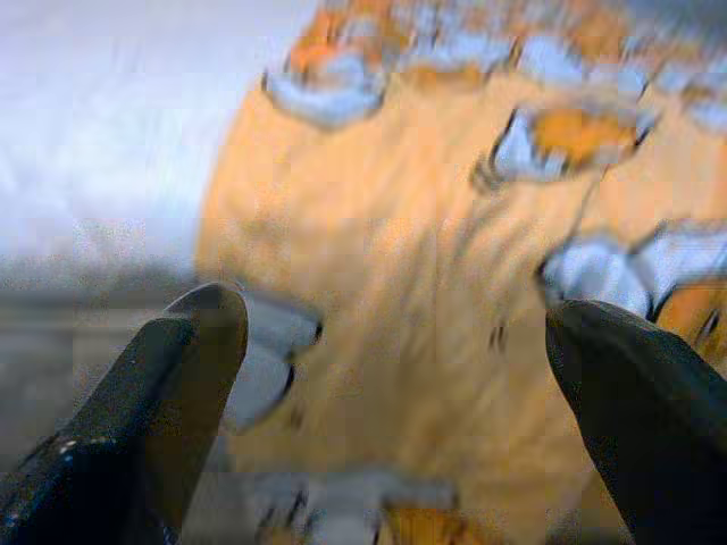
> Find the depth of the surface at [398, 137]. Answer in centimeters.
Around 45.7 centimeters.
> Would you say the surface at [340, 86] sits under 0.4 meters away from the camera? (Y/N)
N.
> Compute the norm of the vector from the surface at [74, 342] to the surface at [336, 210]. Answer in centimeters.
29.4 centimeters or so.
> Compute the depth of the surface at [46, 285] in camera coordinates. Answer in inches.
16.4 inches, roughly.
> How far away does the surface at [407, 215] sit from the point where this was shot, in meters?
The depth is 0.391 meters.
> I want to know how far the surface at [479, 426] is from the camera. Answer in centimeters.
Close to 43.7 centimeters.
